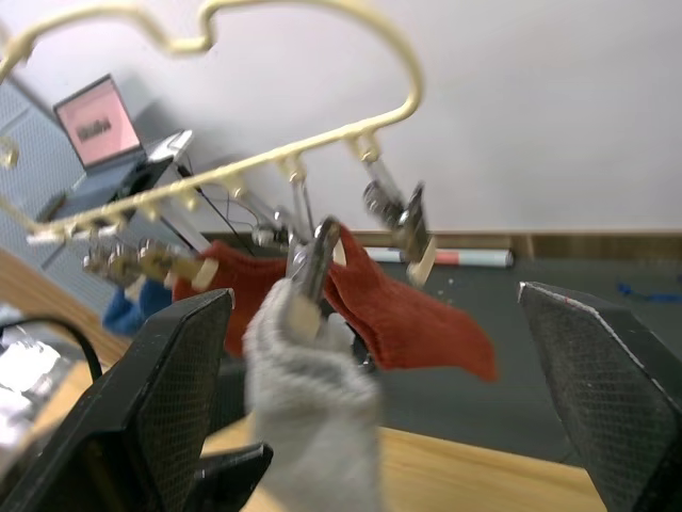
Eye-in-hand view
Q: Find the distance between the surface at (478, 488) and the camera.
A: 300 millimetres
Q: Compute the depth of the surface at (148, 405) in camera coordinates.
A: 62 millimetres
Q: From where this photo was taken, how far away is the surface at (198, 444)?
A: 81 millimetres
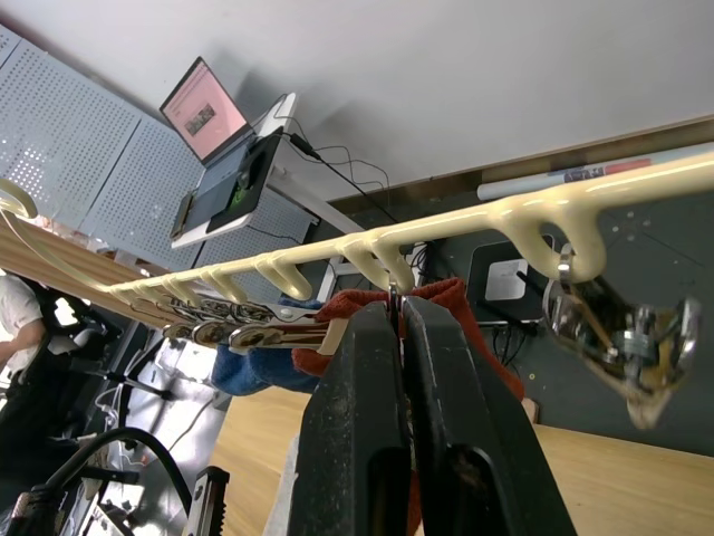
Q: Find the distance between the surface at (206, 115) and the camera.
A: 1313 millimetres
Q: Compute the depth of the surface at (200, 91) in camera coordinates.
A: 1274 millimetres
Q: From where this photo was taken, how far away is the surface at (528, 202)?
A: 86 millimetres
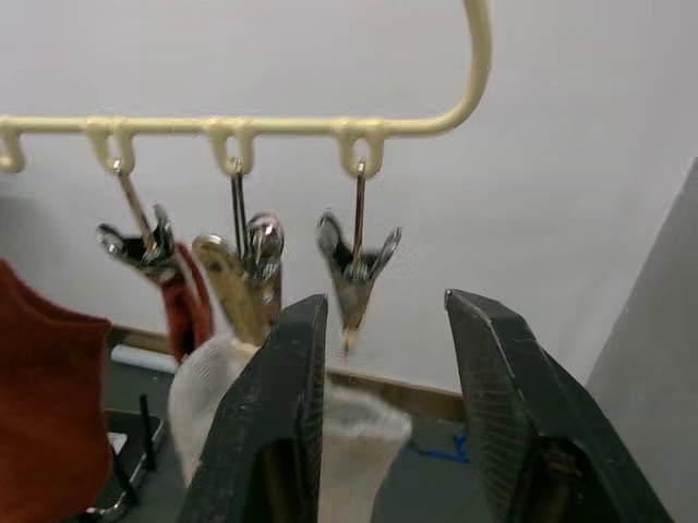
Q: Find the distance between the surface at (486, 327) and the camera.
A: 78 millimetres
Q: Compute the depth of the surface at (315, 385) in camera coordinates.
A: 74 millimetres
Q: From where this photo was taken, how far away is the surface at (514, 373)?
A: 69 millimetres
